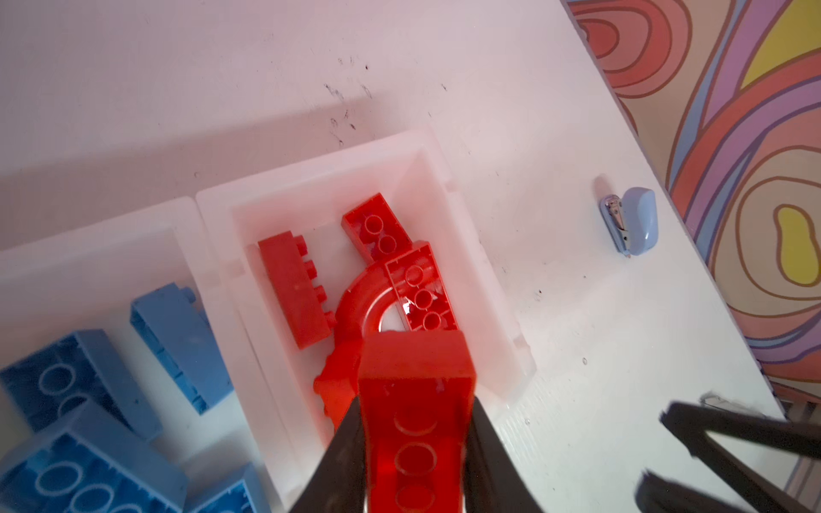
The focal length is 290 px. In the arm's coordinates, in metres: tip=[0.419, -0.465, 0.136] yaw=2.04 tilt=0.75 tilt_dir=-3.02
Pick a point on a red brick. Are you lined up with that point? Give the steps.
Red brick: pixel (413, 369)
Going straight down, the gripper lands at: (410, 417)
Gap right in the image ≈ -0.006 m
Gap up in the image ≈ 0.017 m
Image right, in the arm's axes = (cos(yaw), sin(yaw)) = (cos(2.04), sin(2.04)) = (-0.452, 0.892)
Image up, in the arm's axes = (-sin(yaw), cos(yaw)) = (-0.892, -0.452)
Move = gap right * image right + gap up * image up = -0.006 * (-0.452, 0.892) + 0.017 * (-0.892, -0.452) = (-0.012, -0.013) m
Goal = tip + move = (0.419, -0.465) + (-0.012, -0.013) = (0.407, -0.478) m
Length of the move = sqrt((-0.012)^2 + (-0.013)^2) = 0.018 m
Lined up (within 0.02 m)? 0.018 < 0.02, so yes
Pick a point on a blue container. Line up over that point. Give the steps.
Blue container: pixel (89, 231)
Going straight down, the gripper lands at: (410, 417)
Gap right in the image ≈ -0.116 m
Gap up in the image ≈ 0.060 m
Image right, in the arm's axes = (cos(yaw), sin(yaw)) = (cos(2.04), sin(2.04)) = (-0.452, 0.892)
Image up, in the arm's axes = (-sin(yaw), cos(yaw)) = (-0.892, -0.452)
Move = gap right * image right + gap up * image up = -0.116 * (-0.452, 0.892) + 0.060 * (-0.892, -0.452) = (-0.001, -0.131) m
Goal = tip + move = (0.419, -0.465) + (-0.001, -0.131) = (0.418, -0.596) m
Length of the move = sqrt((-0.001)^2 + (-0.131)^2) = 0.131 m
Lined up before moving (within 0.02 m)? 0.131 >= 0.02, so no
